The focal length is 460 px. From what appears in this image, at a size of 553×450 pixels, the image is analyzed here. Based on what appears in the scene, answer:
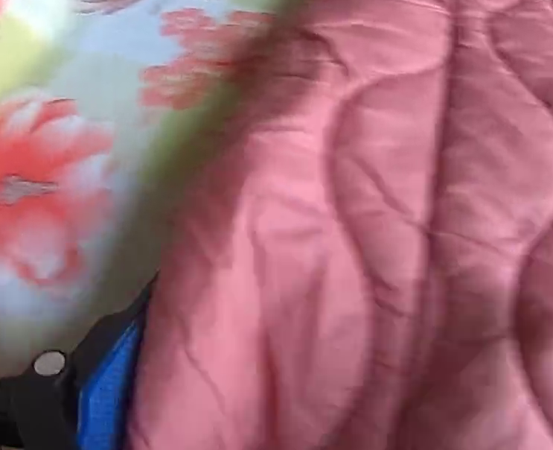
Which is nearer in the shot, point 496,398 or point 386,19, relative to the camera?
point 496,398

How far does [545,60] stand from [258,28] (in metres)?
0.14

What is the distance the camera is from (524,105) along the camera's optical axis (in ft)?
0.51

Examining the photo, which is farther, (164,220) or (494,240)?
(164,220)

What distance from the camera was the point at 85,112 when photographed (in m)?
0.16

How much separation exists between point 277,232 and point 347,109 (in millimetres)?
53

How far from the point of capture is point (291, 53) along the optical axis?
15.3cm

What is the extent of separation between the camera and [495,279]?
0.367 ft

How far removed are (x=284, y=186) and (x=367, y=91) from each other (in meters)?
0.05

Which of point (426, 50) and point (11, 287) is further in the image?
point (426, 50)

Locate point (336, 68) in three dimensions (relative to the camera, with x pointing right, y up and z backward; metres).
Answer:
(0.020, 0.053, -0.148)

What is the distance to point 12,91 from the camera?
0.532 feet

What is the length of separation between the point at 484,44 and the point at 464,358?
0.14 metres

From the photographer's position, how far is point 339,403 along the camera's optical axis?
98 millimetres

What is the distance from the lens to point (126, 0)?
204 mm

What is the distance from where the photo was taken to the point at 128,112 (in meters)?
0.17

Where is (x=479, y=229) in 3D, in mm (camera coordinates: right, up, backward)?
(57, -2, -121)

